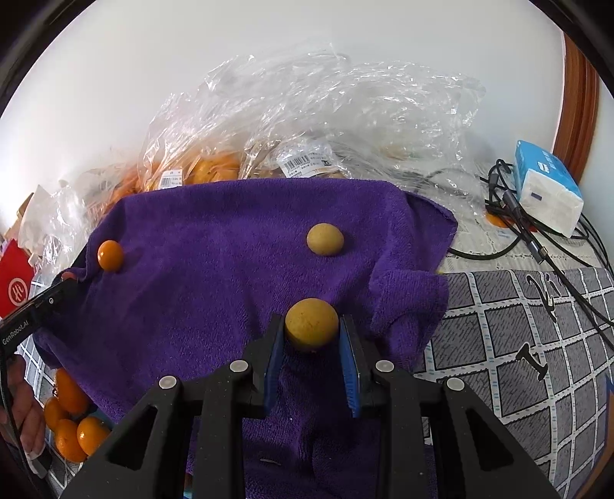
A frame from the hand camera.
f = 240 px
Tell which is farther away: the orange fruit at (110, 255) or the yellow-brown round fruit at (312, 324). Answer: orange fruit
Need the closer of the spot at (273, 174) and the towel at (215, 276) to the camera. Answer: towel at (215, 276)
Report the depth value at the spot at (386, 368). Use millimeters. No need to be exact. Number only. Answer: 74
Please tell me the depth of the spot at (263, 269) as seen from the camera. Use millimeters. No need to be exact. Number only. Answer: 169
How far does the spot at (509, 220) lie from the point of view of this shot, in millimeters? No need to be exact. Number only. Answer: 181
